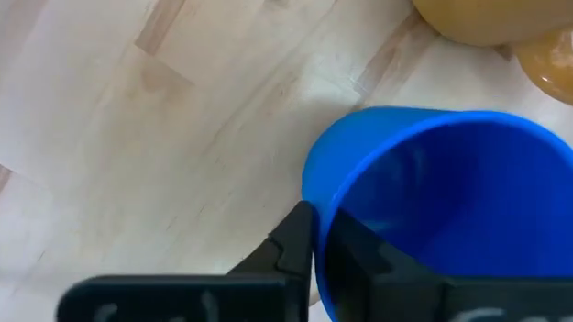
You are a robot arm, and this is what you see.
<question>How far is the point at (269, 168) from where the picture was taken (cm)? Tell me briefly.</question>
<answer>About 18.5cm from the camera.</answer>
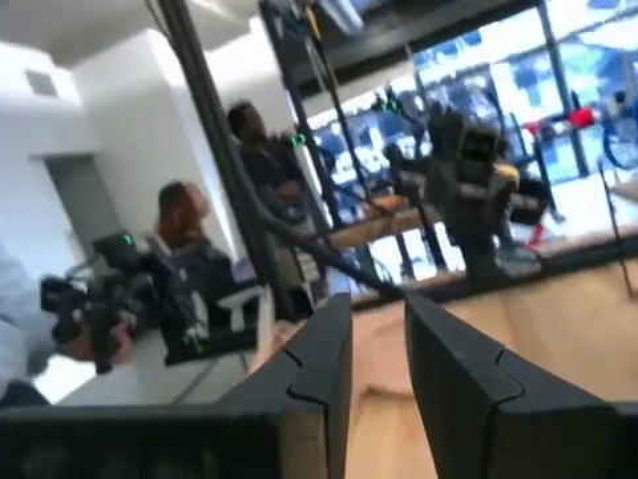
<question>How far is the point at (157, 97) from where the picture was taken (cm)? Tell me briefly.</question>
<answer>About 389.3cm from the camera.</answer>
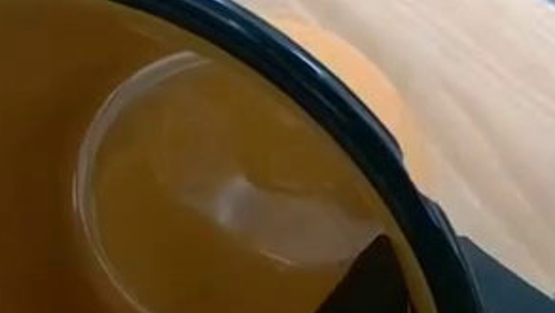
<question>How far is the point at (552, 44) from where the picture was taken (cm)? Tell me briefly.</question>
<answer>About 21.8cm from the camera.</answer>
